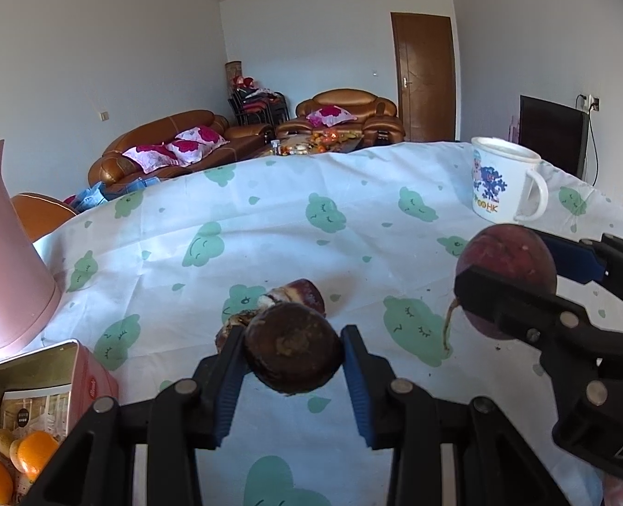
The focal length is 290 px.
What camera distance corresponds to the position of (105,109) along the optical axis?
1.929 meters

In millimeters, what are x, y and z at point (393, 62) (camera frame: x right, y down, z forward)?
(1213, -2717, 3260)

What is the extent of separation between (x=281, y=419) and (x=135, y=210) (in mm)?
310

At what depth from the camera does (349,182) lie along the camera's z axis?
0.354 metres

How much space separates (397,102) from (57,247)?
169.49 inches

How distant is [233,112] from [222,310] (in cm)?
432.8

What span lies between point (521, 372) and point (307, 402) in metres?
0.147

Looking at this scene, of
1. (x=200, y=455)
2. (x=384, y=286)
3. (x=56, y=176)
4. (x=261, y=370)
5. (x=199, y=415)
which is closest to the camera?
(x=199, y=415)

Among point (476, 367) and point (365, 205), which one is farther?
point (365, 205)

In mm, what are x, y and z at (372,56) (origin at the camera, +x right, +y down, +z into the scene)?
(919, -2809, 3268)

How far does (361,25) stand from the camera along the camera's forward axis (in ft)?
9.945

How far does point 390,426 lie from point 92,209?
0.431 meters

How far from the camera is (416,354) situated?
170mm

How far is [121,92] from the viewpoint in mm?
2064

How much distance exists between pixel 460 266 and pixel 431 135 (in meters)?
4.429

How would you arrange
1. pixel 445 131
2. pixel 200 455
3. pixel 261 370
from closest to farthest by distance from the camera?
pixel 261 370, pixel 200 455, pixel 445 131

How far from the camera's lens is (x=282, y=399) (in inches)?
5.95

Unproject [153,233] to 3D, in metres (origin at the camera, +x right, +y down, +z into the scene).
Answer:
(-0.189, -0.024, 0.303)

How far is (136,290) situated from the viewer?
247 mm

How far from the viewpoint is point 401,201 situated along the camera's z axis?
0.356 m

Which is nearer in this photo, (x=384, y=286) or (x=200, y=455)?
(x=200, y=455)

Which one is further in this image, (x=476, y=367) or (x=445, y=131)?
(x=445, y=131)

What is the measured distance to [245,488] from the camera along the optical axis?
104mm
